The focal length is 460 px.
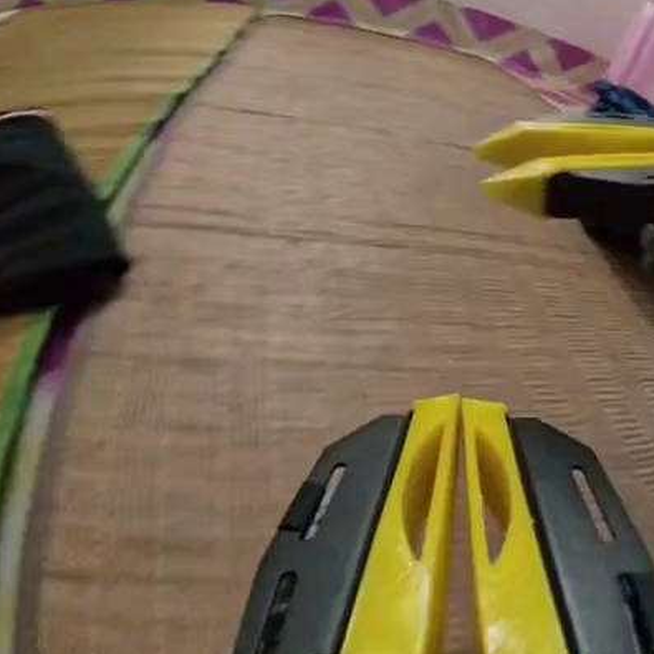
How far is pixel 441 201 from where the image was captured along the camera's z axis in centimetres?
59.3

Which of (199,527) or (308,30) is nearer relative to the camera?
(199,527)

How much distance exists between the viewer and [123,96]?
2.275 feet

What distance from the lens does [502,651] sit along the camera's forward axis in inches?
2.13

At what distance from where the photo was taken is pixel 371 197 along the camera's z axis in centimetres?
56.7

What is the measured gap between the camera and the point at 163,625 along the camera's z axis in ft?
0.683

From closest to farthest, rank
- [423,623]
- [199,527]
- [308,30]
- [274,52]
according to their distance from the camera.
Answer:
[423,623]
[199,527]
[274,52]
[308,30]

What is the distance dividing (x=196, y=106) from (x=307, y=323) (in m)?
0.511

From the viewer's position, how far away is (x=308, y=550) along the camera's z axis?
7.8 centimetres

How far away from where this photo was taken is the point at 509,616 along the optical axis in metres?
0.059

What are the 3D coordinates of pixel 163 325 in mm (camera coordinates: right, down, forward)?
(-129, -4, 365)

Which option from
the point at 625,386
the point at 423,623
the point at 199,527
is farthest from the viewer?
the point at 625,386

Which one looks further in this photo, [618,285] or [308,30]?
[308,30]

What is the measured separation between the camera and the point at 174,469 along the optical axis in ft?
0.914

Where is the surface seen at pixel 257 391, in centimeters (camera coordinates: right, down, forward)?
(-5.0, 4.4, 33.2)

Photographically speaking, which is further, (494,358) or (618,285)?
(618,285)

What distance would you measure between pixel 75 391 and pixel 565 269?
0.515 meters

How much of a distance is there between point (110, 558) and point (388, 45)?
1747 millimetres

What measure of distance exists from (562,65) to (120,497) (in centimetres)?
243.9

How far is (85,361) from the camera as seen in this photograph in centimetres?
32.8

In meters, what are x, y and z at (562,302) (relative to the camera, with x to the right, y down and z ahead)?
(0.251, -0.032, 0.462)

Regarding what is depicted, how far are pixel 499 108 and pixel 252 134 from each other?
77.0cm

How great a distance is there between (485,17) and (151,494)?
224.7 cm
